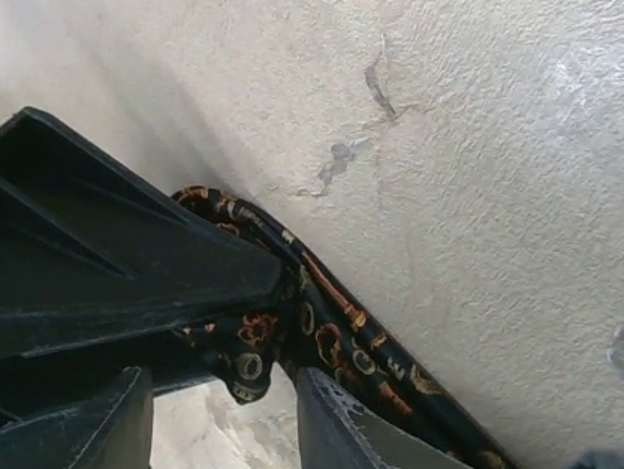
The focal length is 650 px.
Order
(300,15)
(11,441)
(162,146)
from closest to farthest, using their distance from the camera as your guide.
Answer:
(11,441), (300,15), (162,146)

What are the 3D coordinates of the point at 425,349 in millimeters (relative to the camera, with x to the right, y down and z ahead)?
(24, 24, 144)

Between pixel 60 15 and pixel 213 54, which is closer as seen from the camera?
pixel 213 54

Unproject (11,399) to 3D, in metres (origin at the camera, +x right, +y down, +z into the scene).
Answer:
(-0.076, 0.042, 0.156)

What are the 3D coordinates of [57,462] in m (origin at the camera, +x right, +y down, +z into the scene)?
(-0.032, 0.029, 0.080)

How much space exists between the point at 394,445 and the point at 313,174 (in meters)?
0.08

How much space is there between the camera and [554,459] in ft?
0.41

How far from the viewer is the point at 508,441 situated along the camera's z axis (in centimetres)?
13.3

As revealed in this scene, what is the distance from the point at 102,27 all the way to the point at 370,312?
147mm

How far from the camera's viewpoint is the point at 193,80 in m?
0.19

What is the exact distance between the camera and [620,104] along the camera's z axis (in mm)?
98

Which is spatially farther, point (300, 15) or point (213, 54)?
point (213, 54)

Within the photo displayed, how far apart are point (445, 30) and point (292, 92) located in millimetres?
47

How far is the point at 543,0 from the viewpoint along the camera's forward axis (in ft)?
0.33

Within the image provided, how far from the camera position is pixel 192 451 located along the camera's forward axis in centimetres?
27.3

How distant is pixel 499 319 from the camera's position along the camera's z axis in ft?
0.41

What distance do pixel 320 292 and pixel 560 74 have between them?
7.9 centimetres

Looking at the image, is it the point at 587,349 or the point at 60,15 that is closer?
the point at 587,349

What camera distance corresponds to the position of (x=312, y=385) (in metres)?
0.12

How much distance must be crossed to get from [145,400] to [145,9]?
0.412 feet

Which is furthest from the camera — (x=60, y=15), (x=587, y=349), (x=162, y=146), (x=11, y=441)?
(x=60, y=15)

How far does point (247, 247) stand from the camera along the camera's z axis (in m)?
0.16

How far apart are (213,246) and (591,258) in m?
0.09
